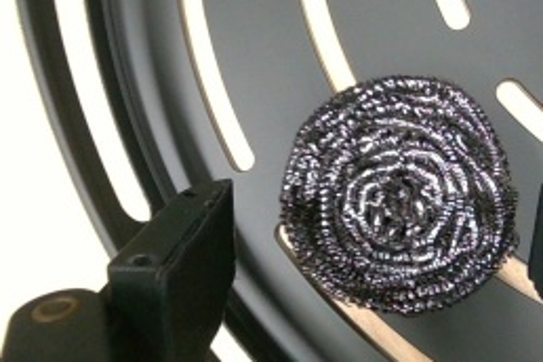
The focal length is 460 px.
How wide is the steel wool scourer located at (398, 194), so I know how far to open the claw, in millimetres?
54 mm.

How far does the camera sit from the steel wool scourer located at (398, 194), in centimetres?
10.4 cm.

